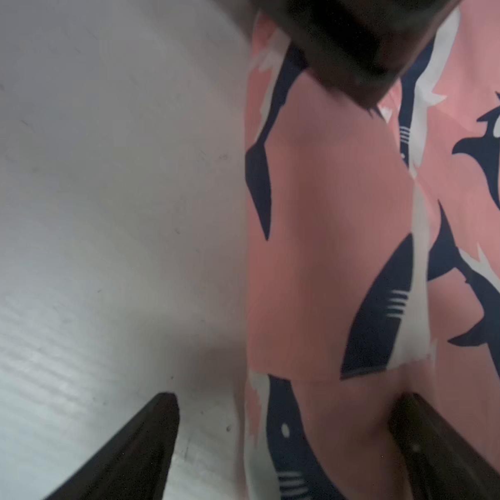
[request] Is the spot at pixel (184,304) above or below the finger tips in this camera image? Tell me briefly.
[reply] The spot at pixel (184,304) appears above the finger tips in the camera image.
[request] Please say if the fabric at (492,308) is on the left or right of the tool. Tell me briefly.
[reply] The fabric at (492,308)? right.
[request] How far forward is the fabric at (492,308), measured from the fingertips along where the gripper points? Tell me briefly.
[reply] Approx. 3.3 inches.
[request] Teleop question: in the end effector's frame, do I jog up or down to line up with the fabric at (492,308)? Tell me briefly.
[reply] Move down.
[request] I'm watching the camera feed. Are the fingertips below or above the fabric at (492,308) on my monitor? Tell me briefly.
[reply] In the photo, the fingertips are below the fabric at (492,308).
